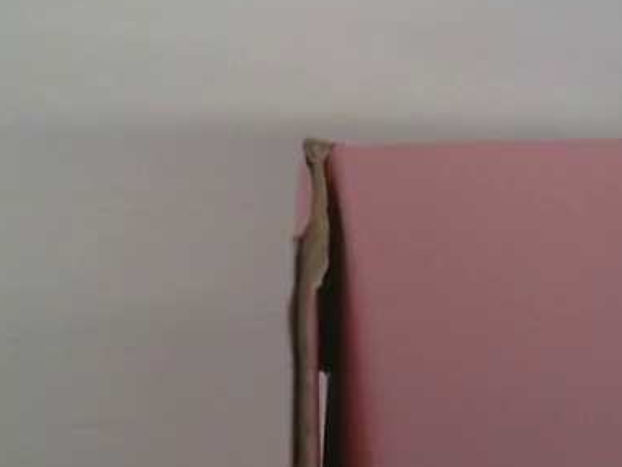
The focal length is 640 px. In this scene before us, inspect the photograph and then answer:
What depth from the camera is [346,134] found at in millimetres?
254

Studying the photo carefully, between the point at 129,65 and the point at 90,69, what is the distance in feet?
0.047

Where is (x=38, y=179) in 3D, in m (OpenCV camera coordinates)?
(-0.090, -0.018, 0.212)

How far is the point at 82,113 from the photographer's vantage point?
22.9 centimetres

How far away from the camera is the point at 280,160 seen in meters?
0.240

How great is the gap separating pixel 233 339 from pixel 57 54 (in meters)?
0.126

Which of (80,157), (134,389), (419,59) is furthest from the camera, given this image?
(419,59)

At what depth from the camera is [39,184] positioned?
0.211 meters

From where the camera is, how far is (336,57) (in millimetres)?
273

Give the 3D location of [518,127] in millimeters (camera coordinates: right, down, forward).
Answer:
(89, -45, 281)

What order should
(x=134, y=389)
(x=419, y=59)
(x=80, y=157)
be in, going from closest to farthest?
(x=134, y=389) → (x=80, y=157) → (x=419, y=59)

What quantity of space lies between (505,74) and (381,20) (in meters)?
0.061

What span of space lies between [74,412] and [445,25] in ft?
0.754

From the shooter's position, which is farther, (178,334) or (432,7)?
(432,7)

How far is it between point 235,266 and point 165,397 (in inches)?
1.98

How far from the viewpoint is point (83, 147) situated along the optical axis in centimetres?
22.2

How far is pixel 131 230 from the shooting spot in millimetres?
211

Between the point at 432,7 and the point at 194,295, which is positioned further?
the point at 432,7

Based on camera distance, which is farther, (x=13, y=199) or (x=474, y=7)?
(x=474, y=7)

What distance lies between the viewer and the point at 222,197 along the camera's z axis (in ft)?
0.741

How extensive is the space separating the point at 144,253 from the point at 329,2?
0.147 m

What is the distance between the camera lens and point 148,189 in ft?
0.723

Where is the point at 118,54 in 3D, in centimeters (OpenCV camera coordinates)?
(-7.3, -6.7, 24.6)
